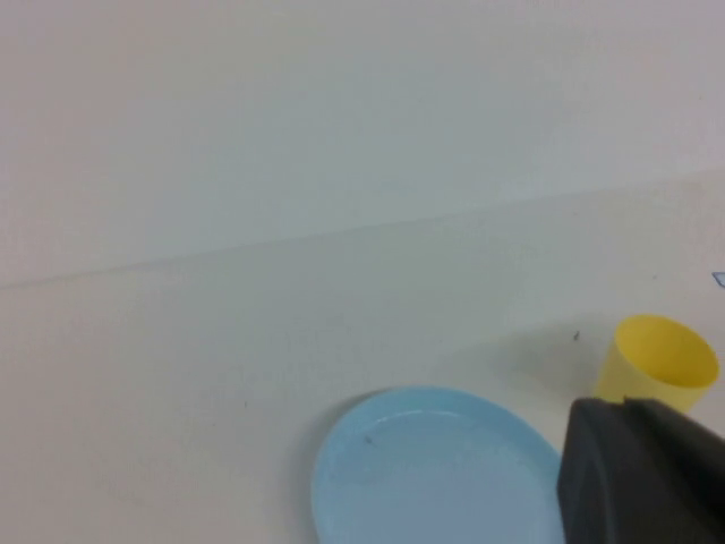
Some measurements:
The z-distance from the camera to the spot at pixel (563, 356) is 60.7 cm.
The distance of the spot at pixel (489, 406) from the spot at pixel (563, 356) is about 11.3 cm.
From the spot at pixel (176, 22) to the spot at pixel (616, 236) it is 51.4 cm.
